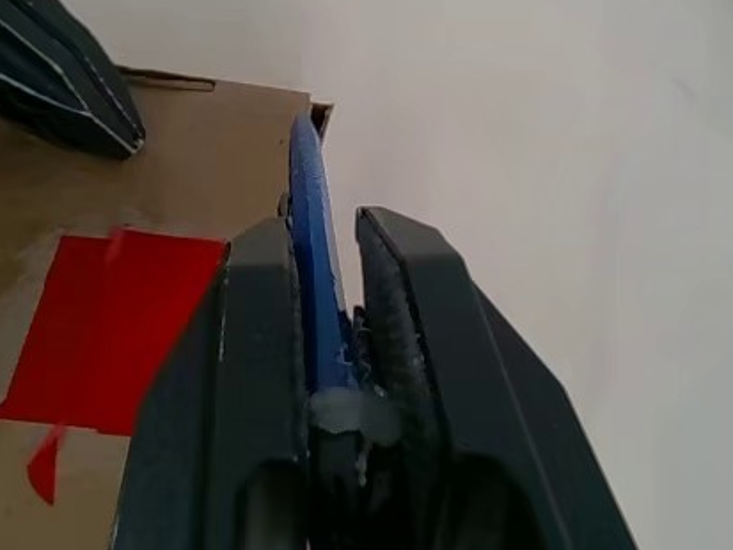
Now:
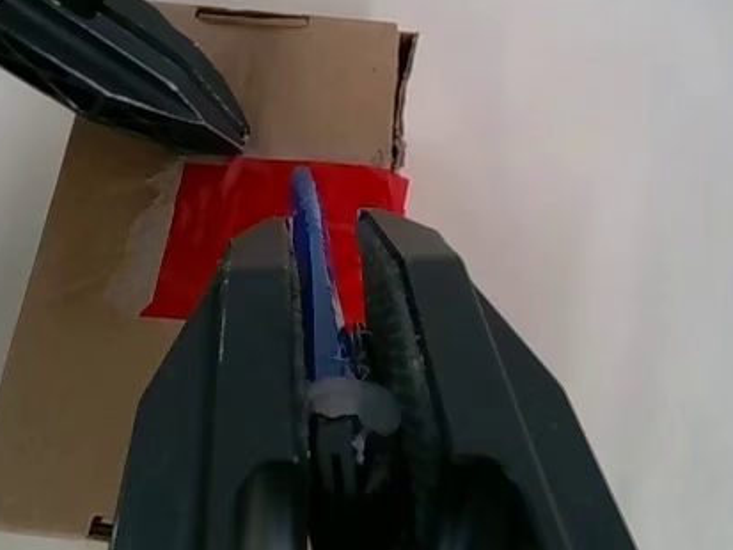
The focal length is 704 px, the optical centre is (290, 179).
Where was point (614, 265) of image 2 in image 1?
[553, 340]
